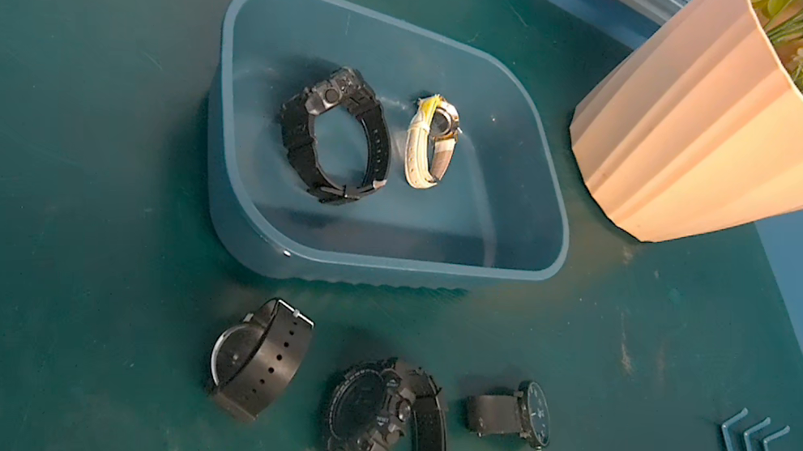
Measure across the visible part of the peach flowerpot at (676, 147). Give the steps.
Actual span ≈ 17.5 cm
Edges: (591, 195), (792, 83)
Span in pixels = √((792 - 591)² + (195 - 83)²) = 230 px
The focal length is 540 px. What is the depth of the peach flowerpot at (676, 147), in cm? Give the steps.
Depth = focal length · actual span / span in pixels = 540 · 17.5 / 230 = 41.1 cm
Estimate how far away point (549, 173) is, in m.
0.372
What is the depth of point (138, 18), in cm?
32.5
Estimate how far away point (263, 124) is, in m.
0.334
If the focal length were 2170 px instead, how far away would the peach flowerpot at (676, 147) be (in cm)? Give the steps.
Depth = focal length · actual span / span in pixels = 2170 · 17.5 / 230 = 165.1 cm
